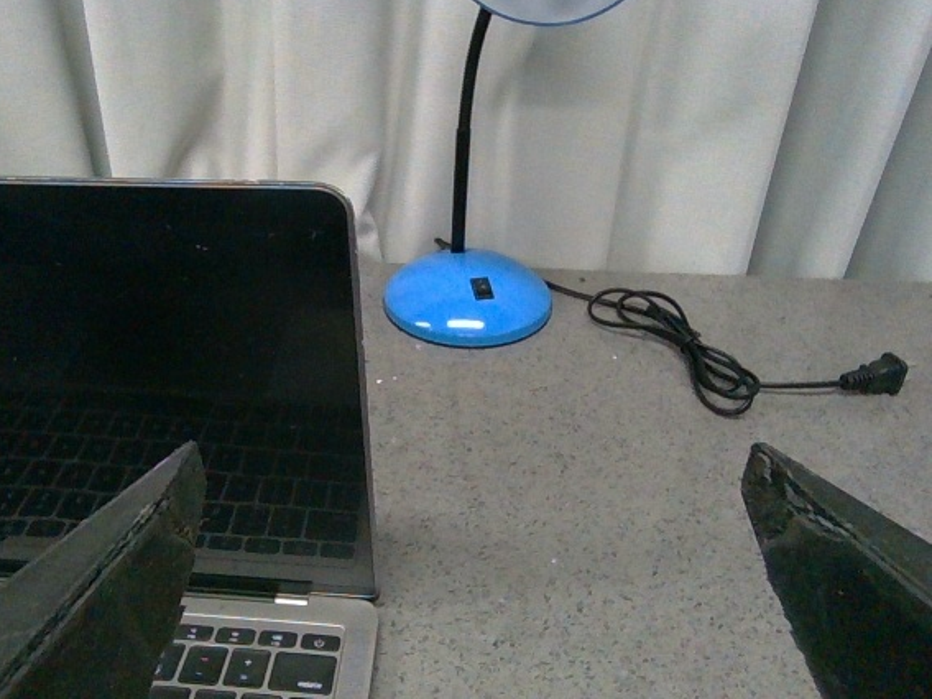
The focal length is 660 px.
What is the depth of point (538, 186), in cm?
60.1
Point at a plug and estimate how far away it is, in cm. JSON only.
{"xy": [883, 377], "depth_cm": 46.0}
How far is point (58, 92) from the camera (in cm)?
58.7
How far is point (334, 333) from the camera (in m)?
0.221
